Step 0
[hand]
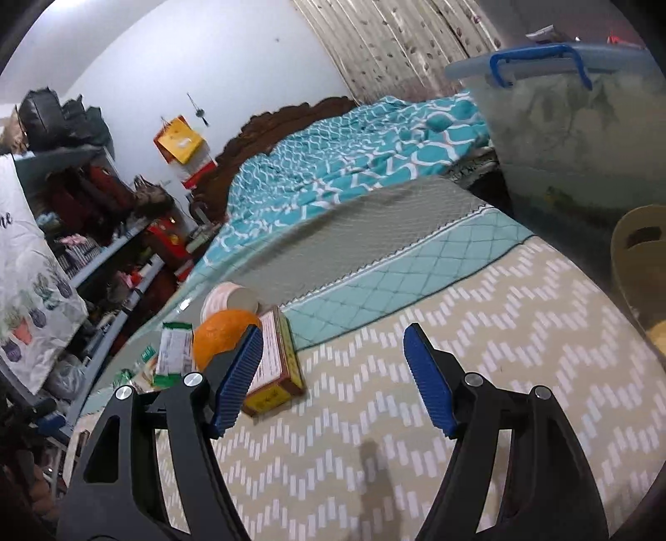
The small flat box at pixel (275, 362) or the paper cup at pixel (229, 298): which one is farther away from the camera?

The paper cup lies farther out.

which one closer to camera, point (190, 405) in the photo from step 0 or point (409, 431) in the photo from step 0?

The nearer one is point (190, 405) in the photo from step 0.

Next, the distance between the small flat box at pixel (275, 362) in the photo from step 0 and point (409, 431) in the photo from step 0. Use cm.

Somewhere around 12.5 centimeters.

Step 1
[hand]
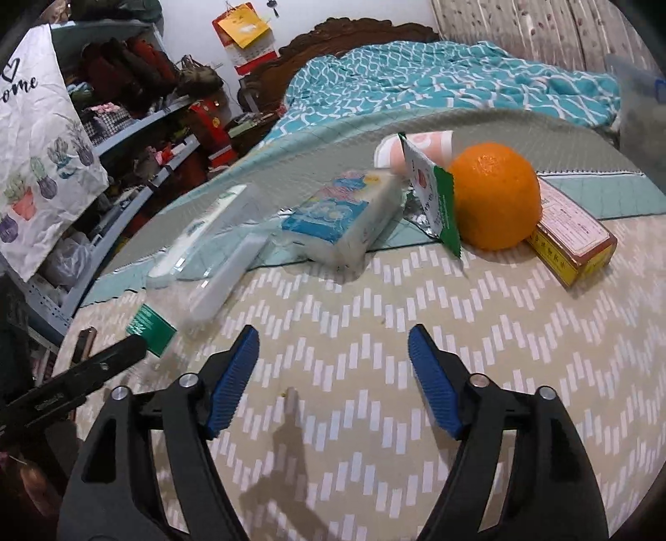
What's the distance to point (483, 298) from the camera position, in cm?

Somewhere near 13.6 centimeters.

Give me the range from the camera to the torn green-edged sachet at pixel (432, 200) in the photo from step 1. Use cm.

It's 16.3 centimeters away.

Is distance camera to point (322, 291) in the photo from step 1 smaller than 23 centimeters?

Yes

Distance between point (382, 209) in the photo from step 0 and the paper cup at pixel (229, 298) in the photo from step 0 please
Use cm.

Roughly 27.7 centimeters.

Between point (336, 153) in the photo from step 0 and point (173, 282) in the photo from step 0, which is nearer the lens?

Looks like point (336, 153) in the photo from step 0.

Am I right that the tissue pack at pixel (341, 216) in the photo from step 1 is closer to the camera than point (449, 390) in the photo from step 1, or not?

No

